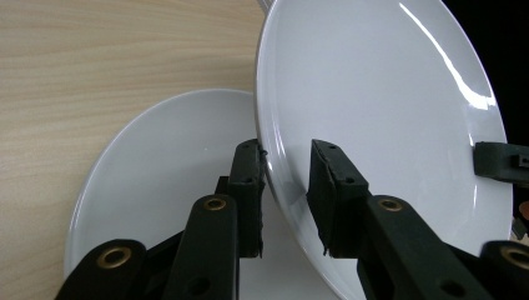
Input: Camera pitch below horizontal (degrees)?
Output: 48
